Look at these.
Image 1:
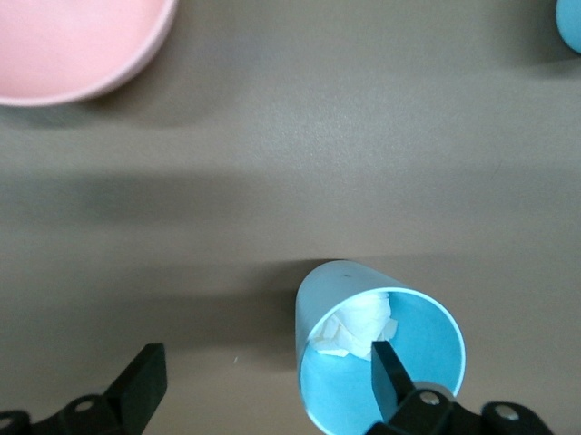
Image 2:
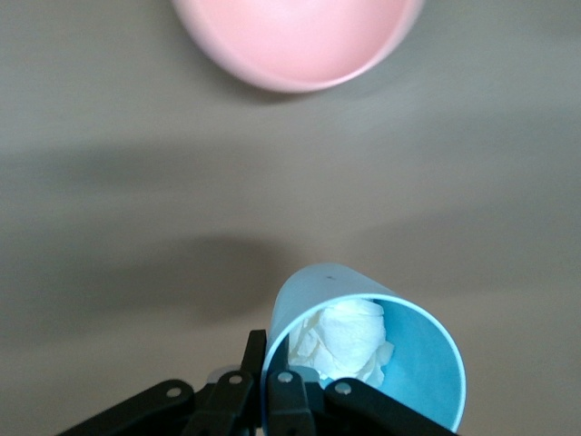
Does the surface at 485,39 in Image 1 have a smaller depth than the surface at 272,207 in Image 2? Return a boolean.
true

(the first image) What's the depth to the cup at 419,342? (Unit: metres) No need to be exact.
0.19

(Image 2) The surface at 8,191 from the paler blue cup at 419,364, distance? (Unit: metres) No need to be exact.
0.29

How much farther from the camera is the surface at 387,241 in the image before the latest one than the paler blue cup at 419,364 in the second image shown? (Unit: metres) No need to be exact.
0.06

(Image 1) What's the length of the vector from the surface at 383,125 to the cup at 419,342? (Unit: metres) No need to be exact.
0.13

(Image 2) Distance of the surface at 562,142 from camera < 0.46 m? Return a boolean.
true

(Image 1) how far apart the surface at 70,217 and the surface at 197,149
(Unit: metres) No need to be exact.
0.08

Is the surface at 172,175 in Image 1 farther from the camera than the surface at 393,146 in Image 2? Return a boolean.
false

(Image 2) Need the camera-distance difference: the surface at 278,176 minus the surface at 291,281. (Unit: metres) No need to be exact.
0.05

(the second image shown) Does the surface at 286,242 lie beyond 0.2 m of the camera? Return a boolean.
true

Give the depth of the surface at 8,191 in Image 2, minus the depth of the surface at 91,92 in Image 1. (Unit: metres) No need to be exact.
0.10

